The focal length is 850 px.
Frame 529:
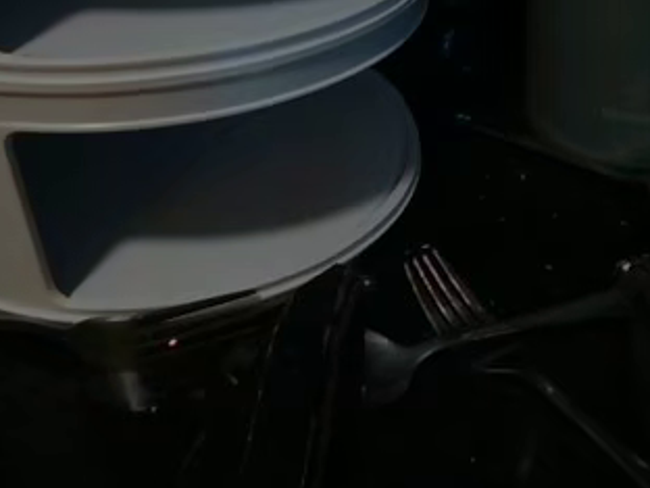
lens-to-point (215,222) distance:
35.4 cm.
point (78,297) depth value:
32.1 cm.
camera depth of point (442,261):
35.6 cm.
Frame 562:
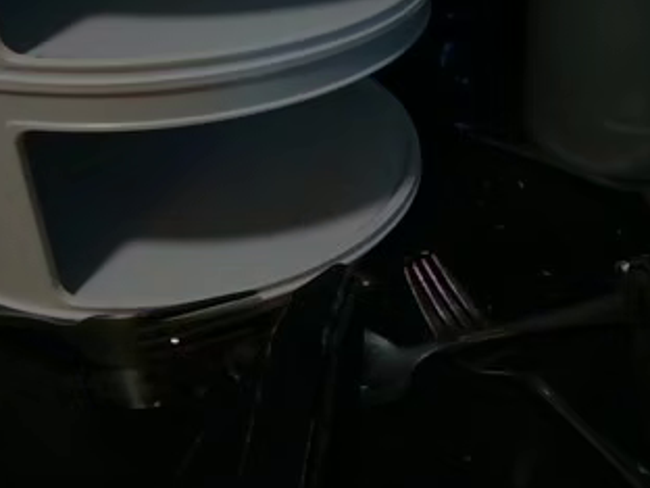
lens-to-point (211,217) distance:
36.4 cm.
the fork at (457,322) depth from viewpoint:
33.6 cm.
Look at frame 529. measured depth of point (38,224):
30.4 cm.
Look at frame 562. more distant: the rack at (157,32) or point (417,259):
Point (417,259).
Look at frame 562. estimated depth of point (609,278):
35.6 cm.
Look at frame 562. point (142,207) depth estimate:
37.1 cm.
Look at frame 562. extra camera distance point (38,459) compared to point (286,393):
21.1 cm.
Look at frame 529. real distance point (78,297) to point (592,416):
18.9 cm.
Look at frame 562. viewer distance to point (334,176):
38.5 cm.
